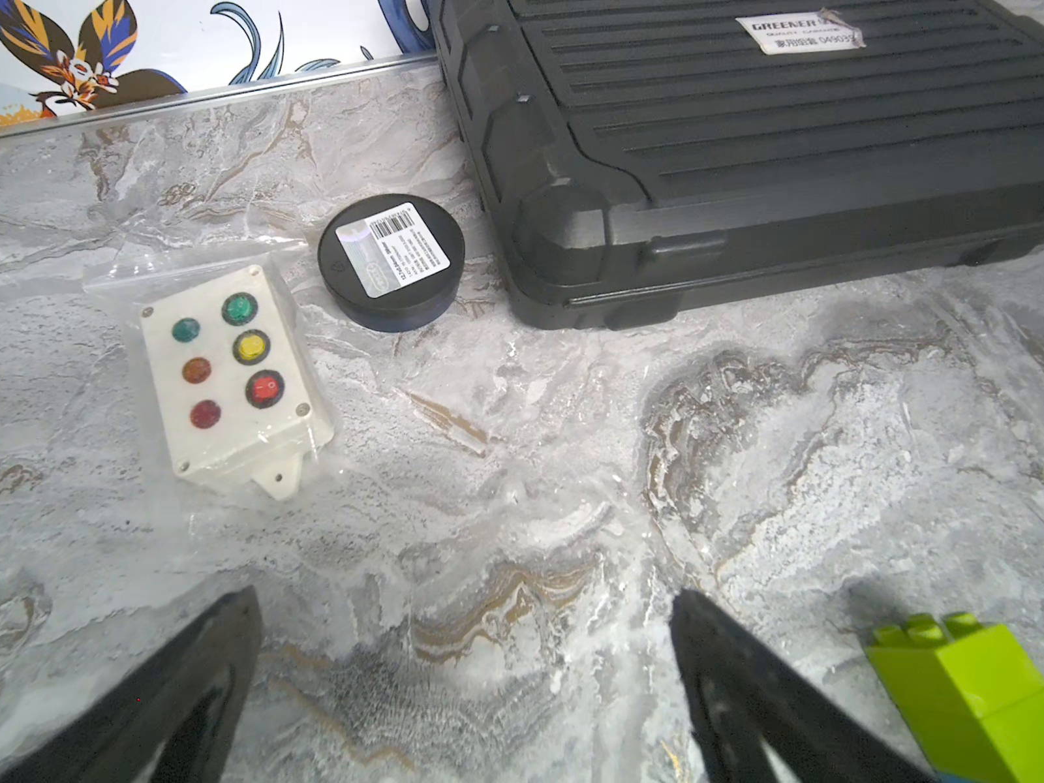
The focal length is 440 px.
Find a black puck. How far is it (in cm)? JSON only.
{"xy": [406, 305], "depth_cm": 23.1}
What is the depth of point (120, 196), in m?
0.294
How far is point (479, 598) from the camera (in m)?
0.186
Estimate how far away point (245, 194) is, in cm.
29.7
